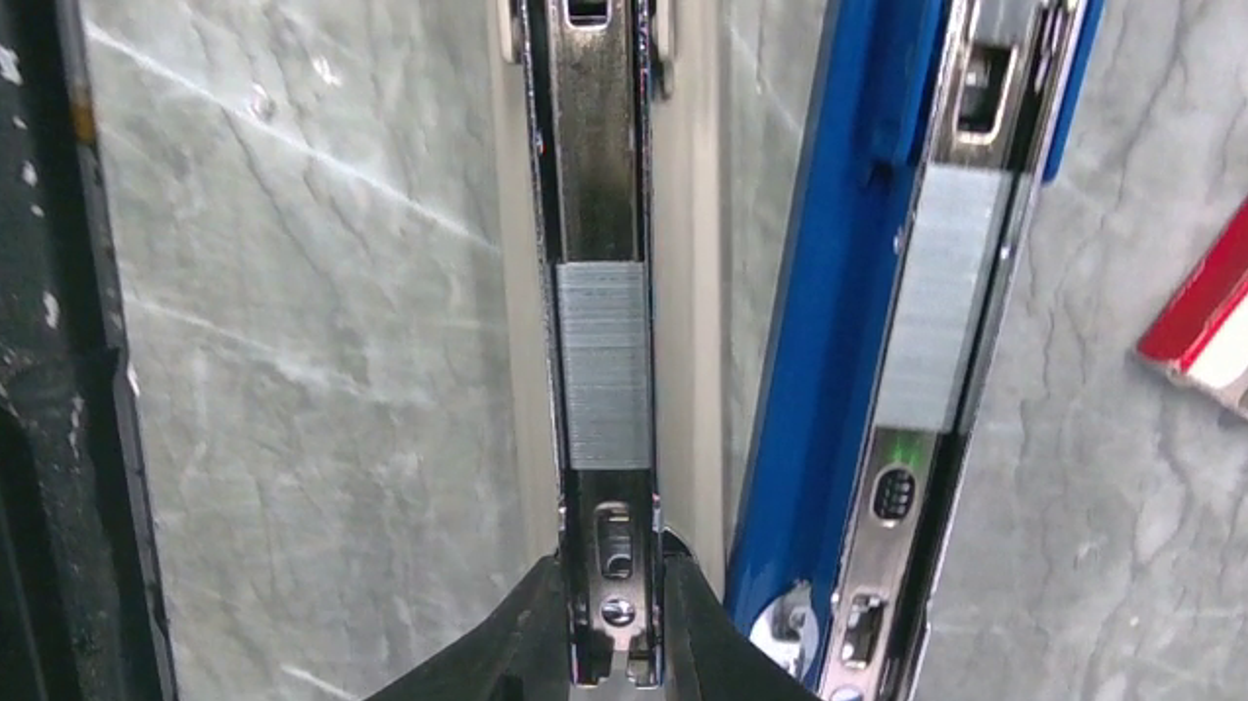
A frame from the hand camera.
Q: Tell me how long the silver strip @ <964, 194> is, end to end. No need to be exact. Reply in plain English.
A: I'd say 4 centimetres.
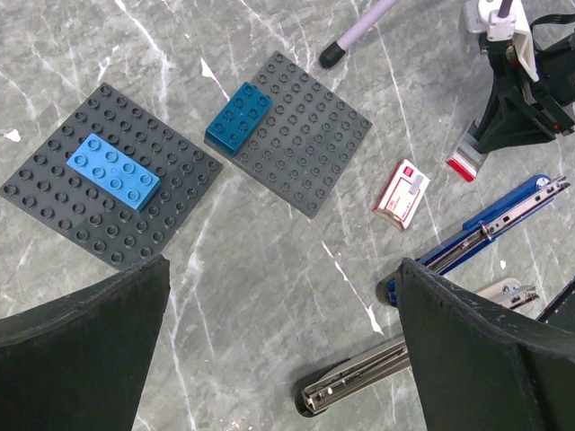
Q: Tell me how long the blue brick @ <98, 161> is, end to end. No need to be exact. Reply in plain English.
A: I'd say 7 centimetres.
